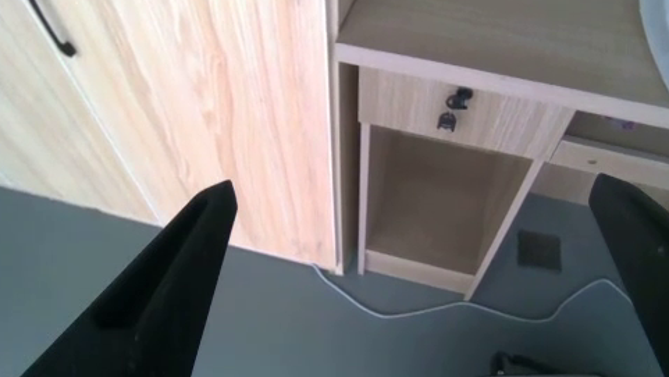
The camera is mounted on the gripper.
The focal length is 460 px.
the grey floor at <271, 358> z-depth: 87.0 centimetres
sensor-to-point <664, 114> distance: 44.5 centimetres
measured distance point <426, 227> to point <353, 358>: 29.5 centimetres
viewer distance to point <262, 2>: 48.6 centimetres
